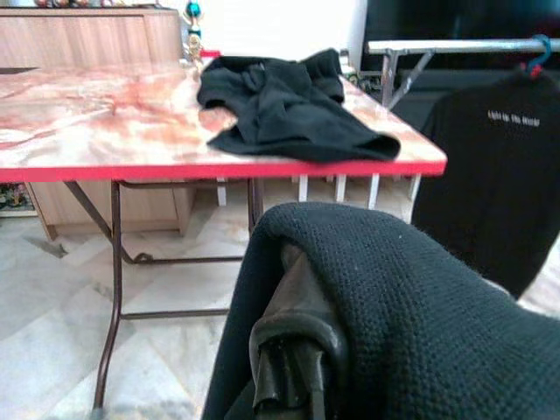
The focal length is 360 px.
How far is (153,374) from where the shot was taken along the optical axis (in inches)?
38.79

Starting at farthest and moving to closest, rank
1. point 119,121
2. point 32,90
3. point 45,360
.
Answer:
1. point 45,360
2. point 32,90
3. point 119,121

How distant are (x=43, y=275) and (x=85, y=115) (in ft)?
3.519

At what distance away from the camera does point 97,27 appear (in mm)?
1126

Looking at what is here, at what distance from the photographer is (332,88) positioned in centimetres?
61.8

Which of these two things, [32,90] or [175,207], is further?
[175,207]

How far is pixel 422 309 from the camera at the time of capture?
61mm

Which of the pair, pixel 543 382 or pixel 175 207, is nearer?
pixel 543 382

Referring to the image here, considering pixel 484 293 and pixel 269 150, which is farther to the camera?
pixel 269 150

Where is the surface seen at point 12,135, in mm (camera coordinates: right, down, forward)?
(-350, -93, 458)

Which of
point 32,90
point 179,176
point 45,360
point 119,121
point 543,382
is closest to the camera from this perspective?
point 543,382

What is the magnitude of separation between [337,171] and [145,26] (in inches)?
40.95

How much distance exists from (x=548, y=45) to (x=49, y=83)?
111.0cm

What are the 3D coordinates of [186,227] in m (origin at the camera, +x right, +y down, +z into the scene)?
(-0.428, 0.099, 1.611)

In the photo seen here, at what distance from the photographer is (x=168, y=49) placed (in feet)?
4.577

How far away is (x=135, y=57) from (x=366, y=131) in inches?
40.82

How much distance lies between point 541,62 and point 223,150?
82.5 centimetres

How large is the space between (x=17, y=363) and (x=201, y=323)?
521 mm

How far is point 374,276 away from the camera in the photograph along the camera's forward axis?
6.5 cm

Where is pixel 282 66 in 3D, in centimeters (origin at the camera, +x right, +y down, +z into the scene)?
(0.3, -24.0, 60.6)

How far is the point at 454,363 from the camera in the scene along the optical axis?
0.060 m

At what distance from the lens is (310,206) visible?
0.094 metres

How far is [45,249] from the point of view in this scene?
147.7 centimetres
